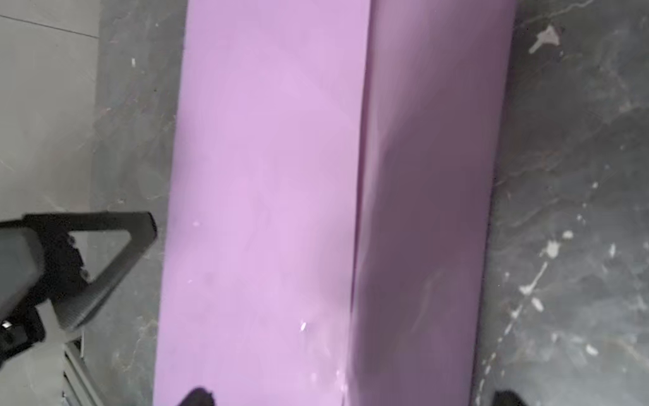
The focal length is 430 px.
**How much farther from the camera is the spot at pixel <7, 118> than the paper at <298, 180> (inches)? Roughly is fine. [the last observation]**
approximately 19 inches

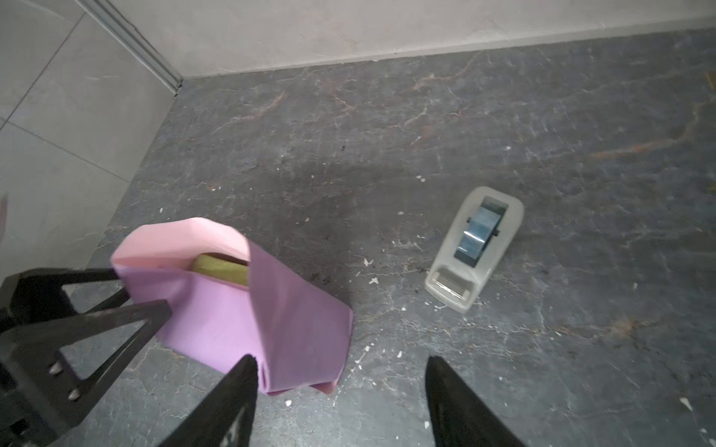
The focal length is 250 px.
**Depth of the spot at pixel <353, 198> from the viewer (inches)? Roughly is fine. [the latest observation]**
approximately 14 inches

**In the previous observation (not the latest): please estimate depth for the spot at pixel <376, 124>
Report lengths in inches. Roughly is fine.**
approximately 5 inches

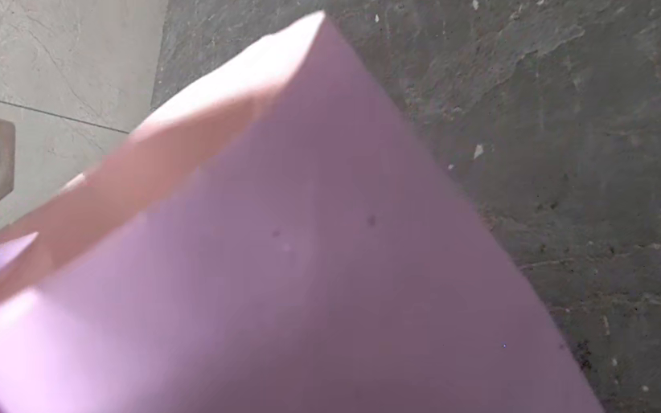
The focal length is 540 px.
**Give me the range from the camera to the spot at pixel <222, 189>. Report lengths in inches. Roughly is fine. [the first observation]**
approximately 7 inches

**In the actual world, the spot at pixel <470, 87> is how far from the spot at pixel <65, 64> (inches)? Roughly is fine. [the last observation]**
approximately 22 inches

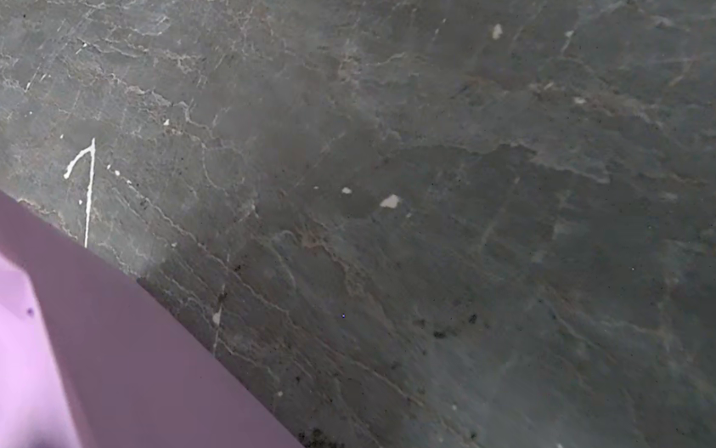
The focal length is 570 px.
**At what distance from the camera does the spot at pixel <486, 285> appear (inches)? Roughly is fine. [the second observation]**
approximately 11 inches

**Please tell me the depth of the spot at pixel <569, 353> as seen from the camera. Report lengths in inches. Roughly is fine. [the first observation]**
approximately 6 inches

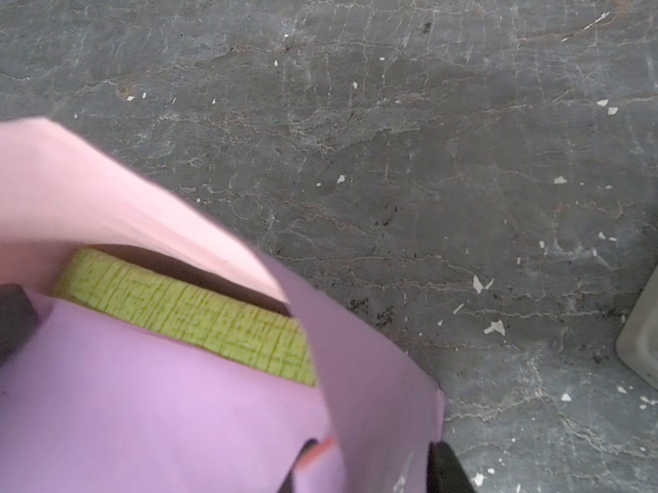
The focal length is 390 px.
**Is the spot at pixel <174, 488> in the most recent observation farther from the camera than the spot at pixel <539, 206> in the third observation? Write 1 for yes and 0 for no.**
0

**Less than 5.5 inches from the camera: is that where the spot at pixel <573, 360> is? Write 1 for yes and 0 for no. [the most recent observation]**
0

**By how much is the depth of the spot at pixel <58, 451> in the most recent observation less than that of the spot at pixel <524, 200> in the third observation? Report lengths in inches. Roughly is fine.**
4 inches

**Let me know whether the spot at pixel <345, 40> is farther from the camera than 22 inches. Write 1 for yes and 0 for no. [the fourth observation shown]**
0

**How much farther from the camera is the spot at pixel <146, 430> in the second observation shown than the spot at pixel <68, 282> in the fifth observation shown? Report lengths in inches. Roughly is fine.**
8 inches

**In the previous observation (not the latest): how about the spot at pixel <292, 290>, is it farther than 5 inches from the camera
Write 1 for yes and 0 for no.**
1

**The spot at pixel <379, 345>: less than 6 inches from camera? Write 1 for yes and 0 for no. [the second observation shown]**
0

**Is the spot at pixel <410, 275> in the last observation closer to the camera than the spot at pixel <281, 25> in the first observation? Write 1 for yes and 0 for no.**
0

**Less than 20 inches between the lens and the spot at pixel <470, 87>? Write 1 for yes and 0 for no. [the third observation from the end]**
1

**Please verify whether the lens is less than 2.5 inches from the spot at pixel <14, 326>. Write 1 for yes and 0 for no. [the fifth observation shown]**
0

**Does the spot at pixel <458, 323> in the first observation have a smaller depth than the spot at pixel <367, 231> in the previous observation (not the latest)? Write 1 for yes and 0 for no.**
1

